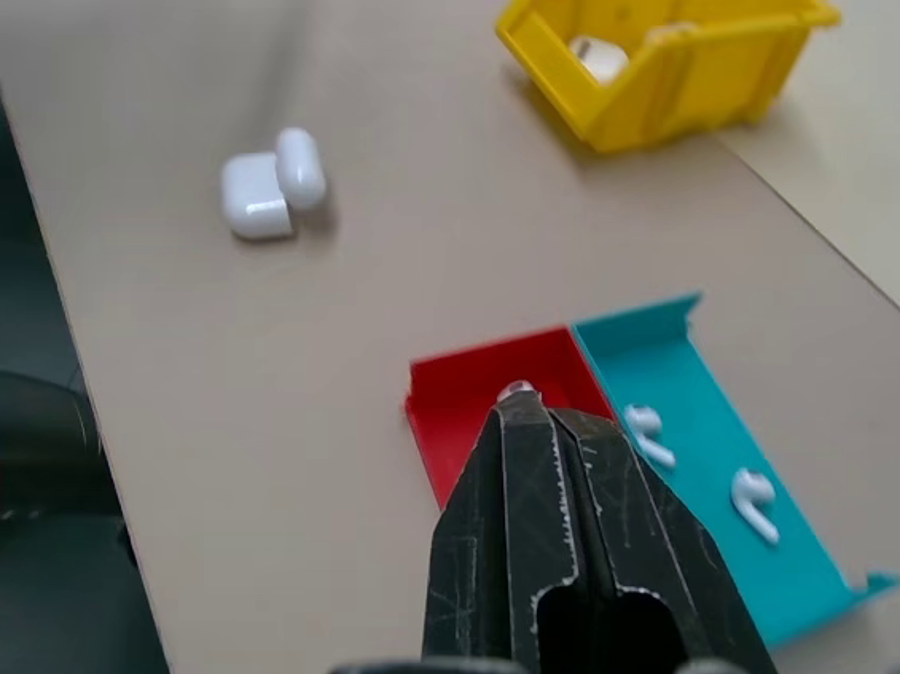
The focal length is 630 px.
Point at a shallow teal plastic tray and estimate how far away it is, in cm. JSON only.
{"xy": [642, 354], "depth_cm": 30.5}
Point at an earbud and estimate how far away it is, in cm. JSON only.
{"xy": [752, 489], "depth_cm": 26.3}
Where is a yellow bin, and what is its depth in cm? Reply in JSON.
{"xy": [709, 64], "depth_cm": 35.4}
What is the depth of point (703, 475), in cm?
27.3
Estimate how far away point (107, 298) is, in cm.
29.1
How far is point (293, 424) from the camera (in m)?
0.27
